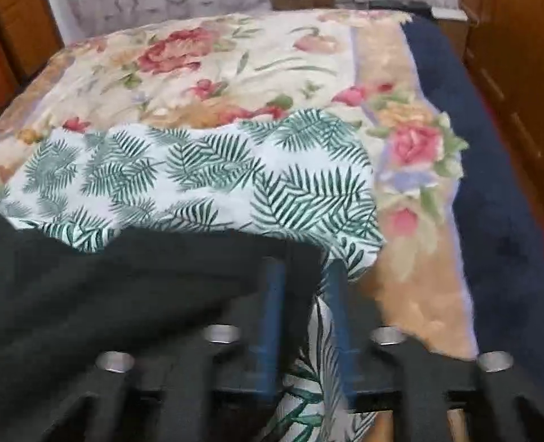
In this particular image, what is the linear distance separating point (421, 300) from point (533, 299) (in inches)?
6.77

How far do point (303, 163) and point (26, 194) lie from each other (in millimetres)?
602

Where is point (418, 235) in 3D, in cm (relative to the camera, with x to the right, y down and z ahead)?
(21.2, 2.6, 47.9)

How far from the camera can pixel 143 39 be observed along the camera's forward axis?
1085 millimetres

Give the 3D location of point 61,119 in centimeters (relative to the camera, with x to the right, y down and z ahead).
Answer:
(-61.1, -26.7, 83.4)

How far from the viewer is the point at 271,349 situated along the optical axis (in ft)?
0.25

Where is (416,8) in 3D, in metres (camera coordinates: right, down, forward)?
(0.748, -1.099, 1.454)

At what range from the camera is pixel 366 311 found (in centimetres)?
8.4

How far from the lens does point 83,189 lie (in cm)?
60.1

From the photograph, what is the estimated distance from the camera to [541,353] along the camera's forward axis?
1.077 ft

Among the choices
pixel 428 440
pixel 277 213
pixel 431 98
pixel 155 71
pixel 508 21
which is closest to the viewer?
pixel 428 440

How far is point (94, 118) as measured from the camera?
808 millimetres

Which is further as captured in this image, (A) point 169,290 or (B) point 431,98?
(B) point 431,98

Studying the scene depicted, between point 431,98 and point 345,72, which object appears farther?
point 345,72

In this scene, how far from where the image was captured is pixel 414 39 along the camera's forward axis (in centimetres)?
86.9

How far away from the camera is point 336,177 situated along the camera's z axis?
47.5 cm

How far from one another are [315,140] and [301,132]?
0.079ft

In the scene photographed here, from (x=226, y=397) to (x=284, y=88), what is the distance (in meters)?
0.78

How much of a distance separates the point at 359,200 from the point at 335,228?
4.7 centimetres

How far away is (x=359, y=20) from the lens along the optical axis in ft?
3.20

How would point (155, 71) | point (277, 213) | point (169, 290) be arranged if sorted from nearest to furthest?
point (169, 290) → point (277, 213) → point (155, 71)

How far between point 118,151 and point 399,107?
0.59m

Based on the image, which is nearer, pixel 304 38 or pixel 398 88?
pixel 398 88
